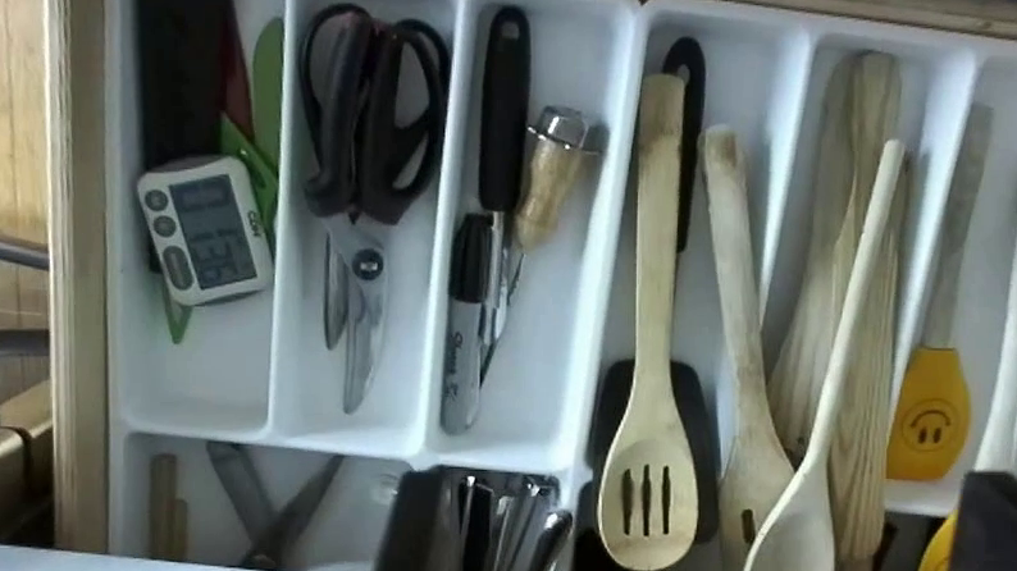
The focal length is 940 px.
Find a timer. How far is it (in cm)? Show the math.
Pixel: (204, 231)
Edges: (186, 159), (225, 299)
Size in the image = √((225 - 186)² + (299 - 159)²) = 145 px
Physical size ≈ 8.3 cm
Depth = focal length · physical size / size in the image = 940 · 8.3 / 145 = 53.8 cm
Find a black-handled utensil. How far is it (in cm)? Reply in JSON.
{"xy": [505, 113], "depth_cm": 52.7}
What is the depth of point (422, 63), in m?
0.523
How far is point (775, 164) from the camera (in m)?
0.543
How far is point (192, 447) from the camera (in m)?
0.606
